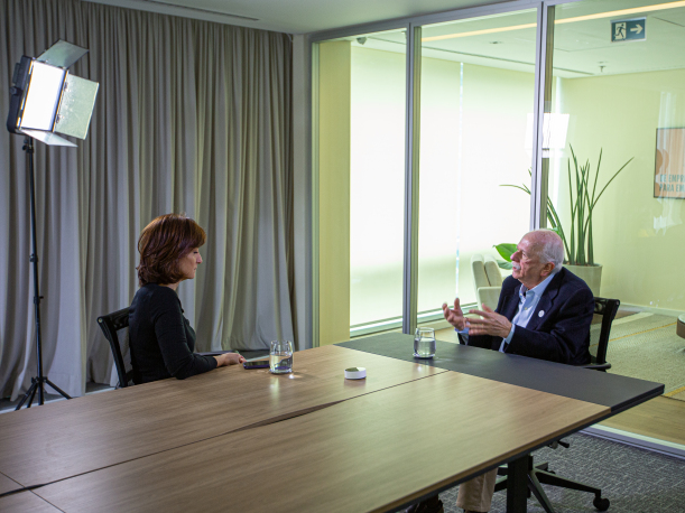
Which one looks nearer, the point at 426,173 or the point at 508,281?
the point at 508,281

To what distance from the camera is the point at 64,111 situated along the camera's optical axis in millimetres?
3975

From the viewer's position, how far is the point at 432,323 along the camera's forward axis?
16.5 feet

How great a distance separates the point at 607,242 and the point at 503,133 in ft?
3.20

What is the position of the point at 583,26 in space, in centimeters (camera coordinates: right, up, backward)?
(142, 136, -392)

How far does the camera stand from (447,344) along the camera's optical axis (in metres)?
3.09

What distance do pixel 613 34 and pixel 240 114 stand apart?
2.88m

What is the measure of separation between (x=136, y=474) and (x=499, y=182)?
333 cm

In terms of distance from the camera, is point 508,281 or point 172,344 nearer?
point 172,344

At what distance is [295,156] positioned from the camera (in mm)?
5762

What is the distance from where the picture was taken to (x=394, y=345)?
306cm

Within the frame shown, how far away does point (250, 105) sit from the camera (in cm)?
554

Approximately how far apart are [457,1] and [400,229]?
1660mm

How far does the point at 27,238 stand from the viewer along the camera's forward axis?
175 inches

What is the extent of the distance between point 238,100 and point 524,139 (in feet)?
7.80

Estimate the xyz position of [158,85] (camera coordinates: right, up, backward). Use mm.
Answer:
(-1353, 1260, -5021)

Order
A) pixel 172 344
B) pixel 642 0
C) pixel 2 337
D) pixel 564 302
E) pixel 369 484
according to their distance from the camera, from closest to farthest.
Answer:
pixel 369 484 < pixel 172 344 < pixel 564 302 < pixel 642 0 < pixel 2 337

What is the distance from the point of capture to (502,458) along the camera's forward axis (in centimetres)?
175

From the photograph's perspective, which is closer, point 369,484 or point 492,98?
point 369,484

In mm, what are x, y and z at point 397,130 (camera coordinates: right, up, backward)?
(417, 954, -5085)

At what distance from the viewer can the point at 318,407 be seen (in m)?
2.16

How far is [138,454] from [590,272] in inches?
120

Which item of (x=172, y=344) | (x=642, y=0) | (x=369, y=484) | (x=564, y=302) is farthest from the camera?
(x=642, y=0)
